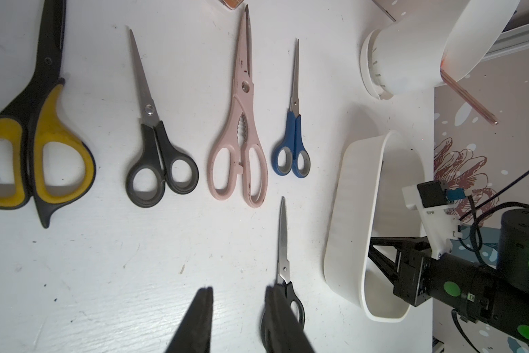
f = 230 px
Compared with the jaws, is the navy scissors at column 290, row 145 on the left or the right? Right
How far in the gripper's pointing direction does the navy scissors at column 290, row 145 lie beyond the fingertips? 20.7 cm
